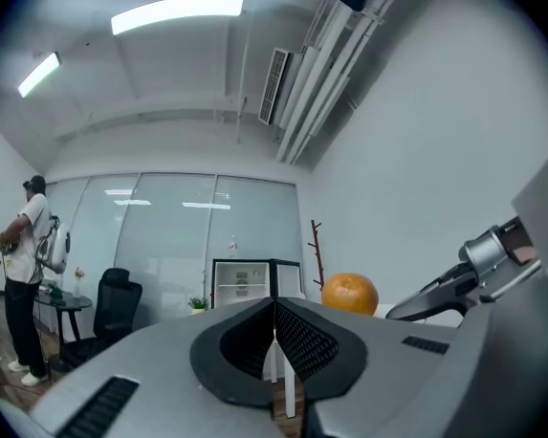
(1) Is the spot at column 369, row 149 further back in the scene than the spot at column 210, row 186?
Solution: no
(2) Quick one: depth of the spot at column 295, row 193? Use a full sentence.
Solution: The distance from the camera to the spot at column 295, row 193 comes out to 1.90 meters.
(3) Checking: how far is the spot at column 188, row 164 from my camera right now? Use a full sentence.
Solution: The distance from the camera to the spot at column 188, row 164 is 1.69 meters.
